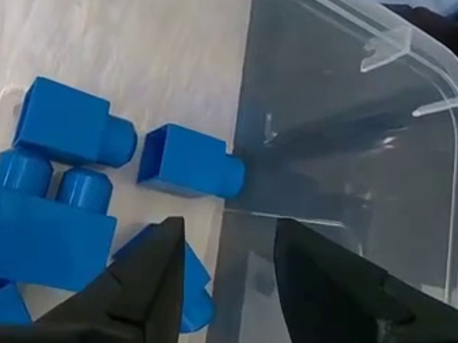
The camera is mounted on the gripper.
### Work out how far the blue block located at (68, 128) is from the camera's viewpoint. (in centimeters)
I'd estimate 20.4 centimeters.

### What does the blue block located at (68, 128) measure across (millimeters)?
Maybe 34 millimeters.

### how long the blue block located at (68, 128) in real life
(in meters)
Roughly 0.058 meters at its longest.

